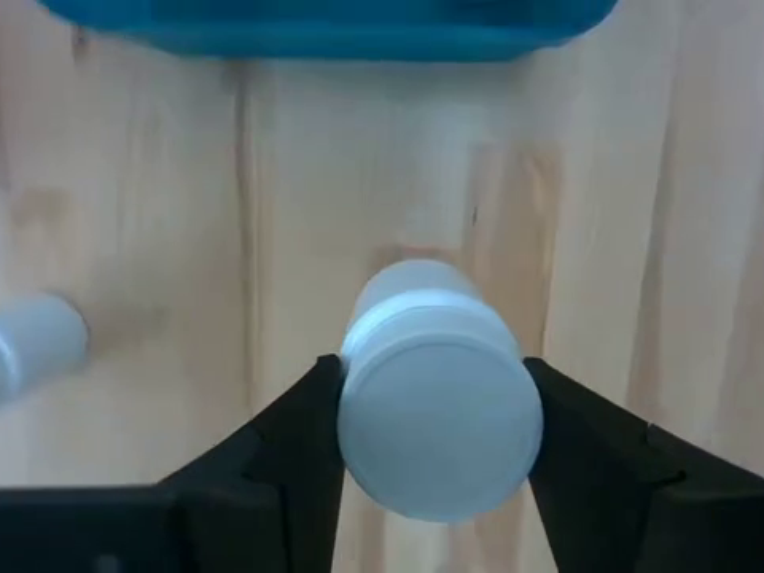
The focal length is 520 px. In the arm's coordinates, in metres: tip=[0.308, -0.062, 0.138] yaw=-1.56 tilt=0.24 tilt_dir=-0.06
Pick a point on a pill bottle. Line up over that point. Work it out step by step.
Pill bottle: pixel (438, 405)
Going straight down, the gripper lands at: (432, 381)
Offset right in the picture ~ -0.001 m
Offset up in the picture ~ 0.002 m
Picture right, in the arm's axes = (cos(yaw), sin(yaw)) = (cos(-1.56), sin(-1.56)) = (0.011, -1.000)
Picture up, in the arm's axes = (-sin(yaw), cos(yaw)) = (1.000, 0.011)
Move = offset right * picture right + offset up * picture up = -0.001 * (0.011, -1.000) + 0.002 * (1.000, 0.011) = (0.002, 0.001) m
Target = tip + move = (0.308, -0.062) + (0.002, 0.001) = (0.310, -0.061) m
Length of the move = sqrt(0.002**2 + 0.001**2) = 0.002 m
Lined up already (within 0.02 m)? 0.002 < 0.02, so yes
